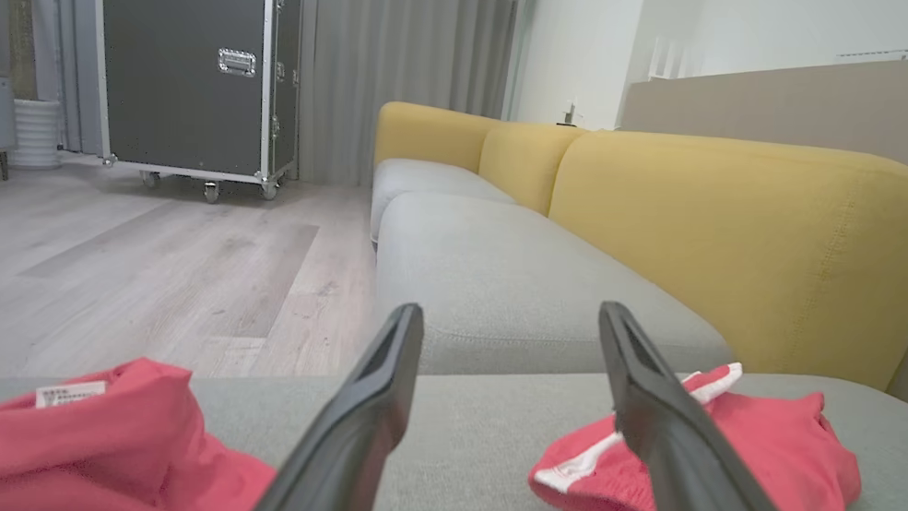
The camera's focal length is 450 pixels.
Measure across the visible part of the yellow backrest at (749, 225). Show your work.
Physical size ≈ 40.5 cm
Opposite edges: (733, 349), (761, 143)
Apparent size = sqrt((761 - 733)^2 + (349 - 143)^2) = 208 px
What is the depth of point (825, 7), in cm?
130.0
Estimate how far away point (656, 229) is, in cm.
107.1
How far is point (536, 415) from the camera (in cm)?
37.6
